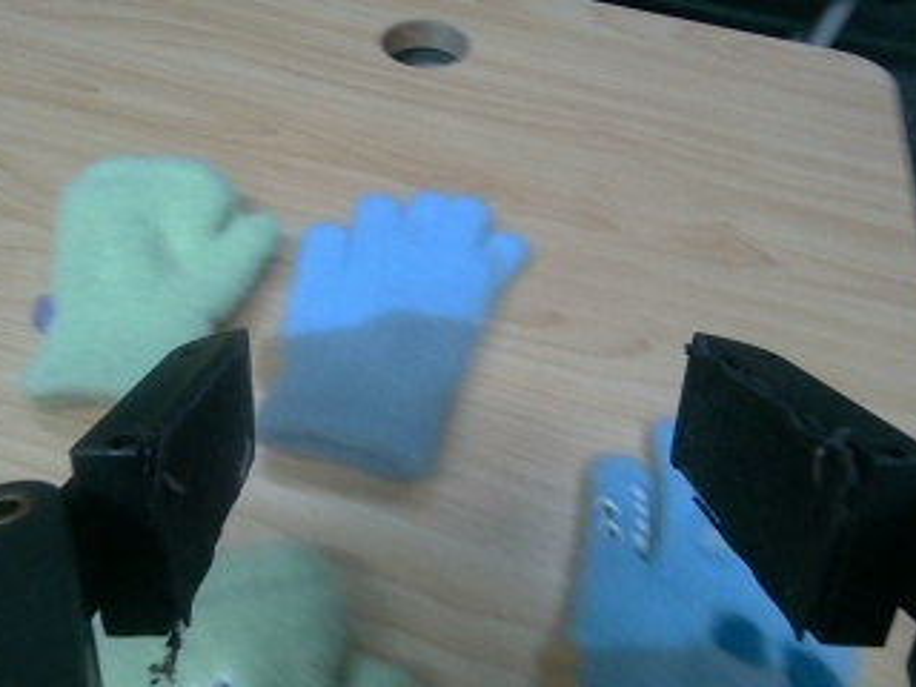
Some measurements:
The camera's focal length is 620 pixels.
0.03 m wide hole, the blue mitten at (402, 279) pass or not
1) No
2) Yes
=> 1)
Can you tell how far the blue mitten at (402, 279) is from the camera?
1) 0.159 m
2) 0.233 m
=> 2)
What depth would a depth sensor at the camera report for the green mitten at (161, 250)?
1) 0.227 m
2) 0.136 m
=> 1)
